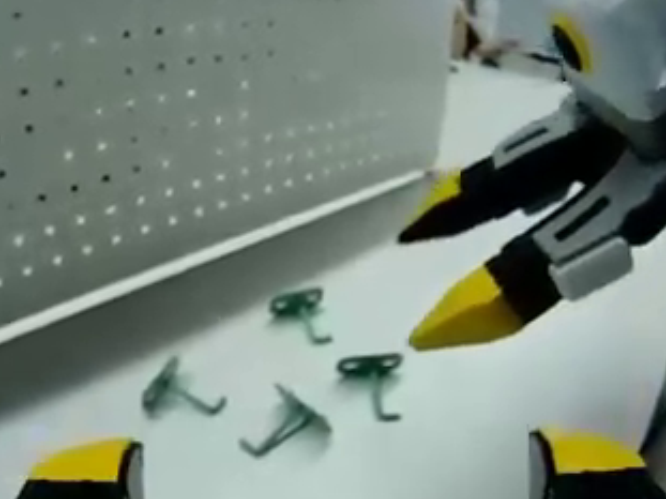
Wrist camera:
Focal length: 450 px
Question: I want to know how far the spot at <523, 153> is from the camera. Roughly is fine. Don't use digits.
Answer: Two hundred seven millimetres.

Question: depth from camera for the pegboard @ <99, 69>
Roughly is fine. Don't use digits.
Answer: Two hundred sixty-six millimetres.

Question: Report the depth value at the spot at <11, 386>. Roughly is fine. Don't use digits.
Answer: Two hundred forty-nine millimetres.

Question: Range to the spot at <253, 395>? Roughly is fine. Don't use digits.
Answer: Two hundred seventy-six millimetres.

Question: Please determine whether the spot at <103, 95> is closer to the camera than the spot at <577, 22>.
Answer: No.

Question: Of the two, the spot at <495, 330> and the spot at <619, 93>, which is closest to the camera?
Answer: The spot at <619, 93>.

